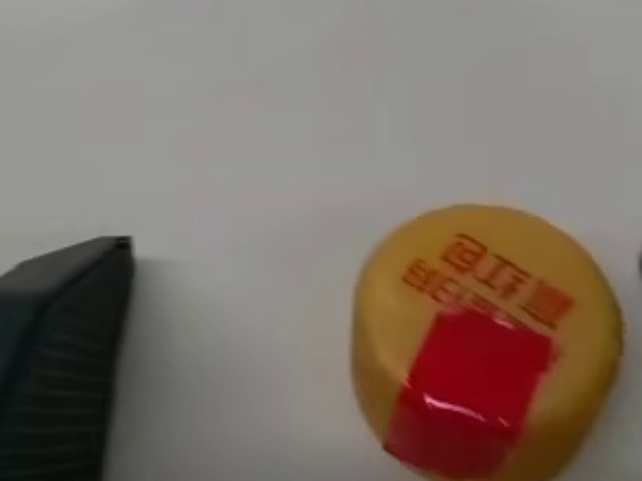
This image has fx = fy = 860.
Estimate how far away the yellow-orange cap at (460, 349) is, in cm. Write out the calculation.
Real span ≈ 2.8 cm
Opposite edges: (354, 349), (621, 349)
Apparent span = 621 − 354 = 267 px
Distance from the camera = focal length × real span ÷ apparent span = 860 × 2.8 ÷ 267 = 9.0 cm
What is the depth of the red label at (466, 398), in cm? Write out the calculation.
Real span ≈ 1.8 cm
Opposite edges: (434, 473), (501, 321)
Apparent span = √((501 − 434)² + (473 − 321)²) = 166 px
Distance from the camera = focal length × real span ÷ apparent span = 860 × 1.8 ÷ 166 = 9.3 cm
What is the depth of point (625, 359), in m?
0.10
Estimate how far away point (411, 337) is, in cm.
8.7
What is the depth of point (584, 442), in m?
0.10
